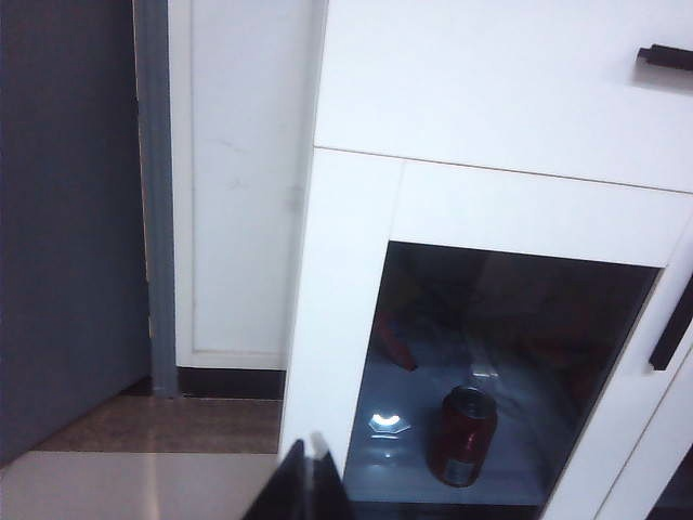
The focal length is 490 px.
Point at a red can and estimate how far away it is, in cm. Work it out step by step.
Pixel: (470, 417)
Edge pixels: (450, 484), (476, 389)
Span in the image = √((476 - 450)² + (484 - 389)²) = 98 px
Real span ≈ 12.1 cm
Depth = focal length · real span / span in the image = 490 · 12.1 / 98 = 60.5 cm
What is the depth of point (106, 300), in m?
1.14
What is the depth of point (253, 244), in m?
1.14
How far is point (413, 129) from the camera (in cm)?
36.3
